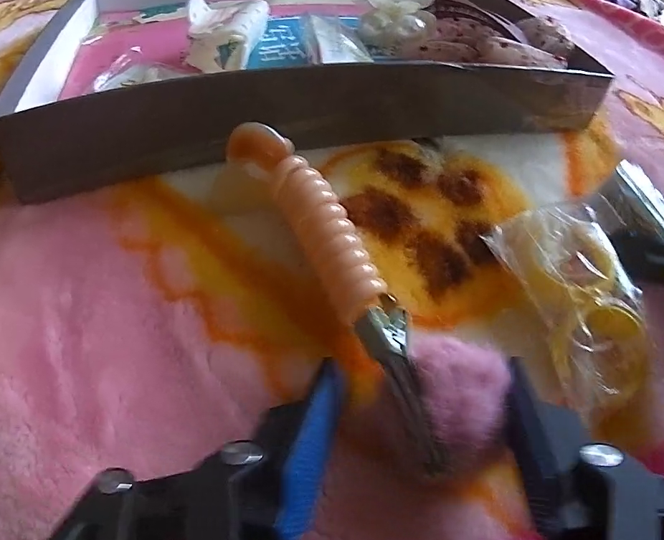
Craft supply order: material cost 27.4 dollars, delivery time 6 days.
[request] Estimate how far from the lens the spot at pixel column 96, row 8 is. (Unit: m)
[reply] 0.264 metres
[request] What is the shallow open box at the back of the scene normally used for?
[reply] It is normally used for holding and storing small items.
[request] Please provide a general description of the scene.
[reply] A gripper with two dark jaws, one with a blue inner face, reaches over a soft, plush fabric patterned in pink, orange, yellow and white. Between the jaws are a fuzzy pink ball and a metal piece attached to a ridged, peach-coloured object. Behind them is a shallow grey-sided box containing assorted small items, and to the right lies a clear plastic packet with yellow round items inside.
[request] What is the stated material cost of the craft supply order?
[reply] 27.4 dollars.
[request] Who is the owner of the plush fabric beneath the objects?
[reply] The photo cannot show this.
